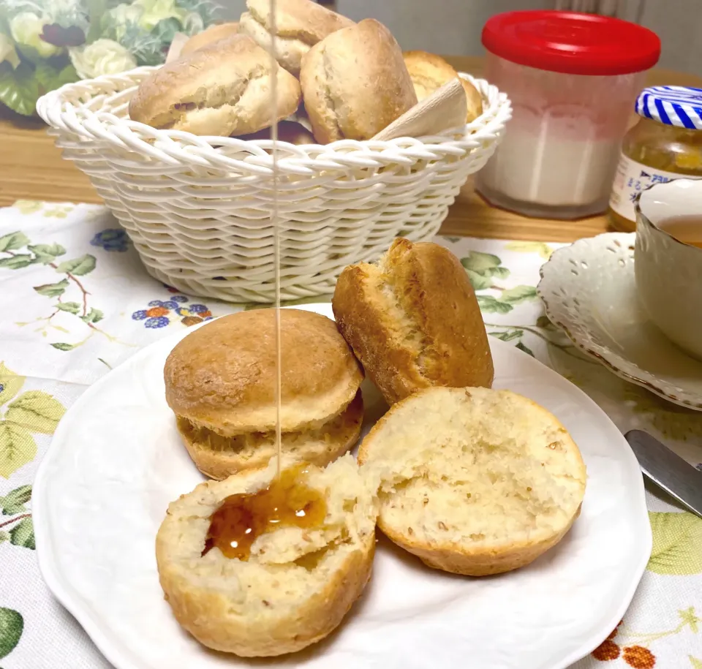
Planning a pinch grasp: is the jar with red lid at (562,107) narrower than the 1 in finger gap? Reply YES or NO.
NO.
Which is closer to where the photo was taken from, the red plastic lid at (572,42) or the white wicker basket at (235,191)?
The white wicker basket.
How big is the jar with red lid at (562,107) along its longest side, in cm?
Around 11.9 cm.
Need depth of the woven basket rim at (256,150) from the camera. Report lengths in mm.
Around 437 mm.
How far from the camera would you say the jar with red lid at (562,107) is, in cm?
Around 56.9 cm.
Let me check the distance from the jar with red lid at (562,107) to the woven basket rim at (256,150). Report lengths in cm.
Around 21.4 cm.
